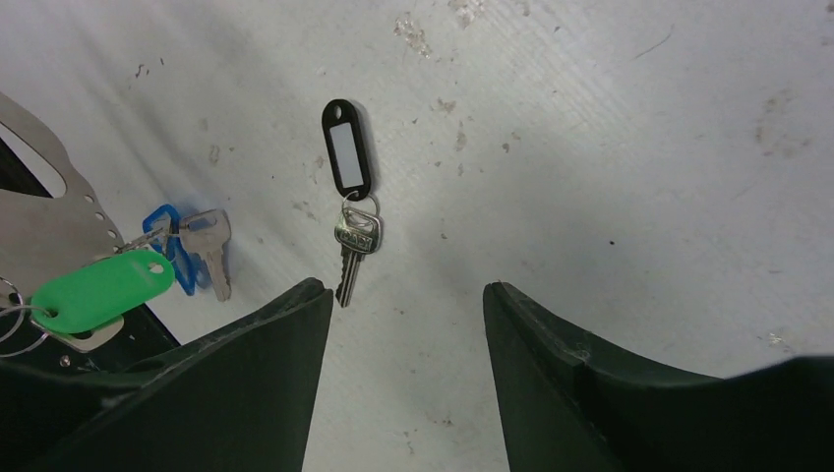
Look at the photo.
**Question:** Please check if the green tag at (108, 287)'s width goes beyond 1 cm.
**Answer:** yes

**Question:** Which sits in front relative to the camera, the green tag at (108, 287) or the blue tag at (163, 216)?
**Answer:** green tag

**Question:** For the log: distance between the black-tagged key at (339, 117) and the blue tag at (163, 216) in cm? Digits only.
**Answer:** 12.2

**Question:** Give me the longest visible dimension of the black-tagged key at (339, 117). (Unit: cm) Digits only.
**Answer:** 4.8

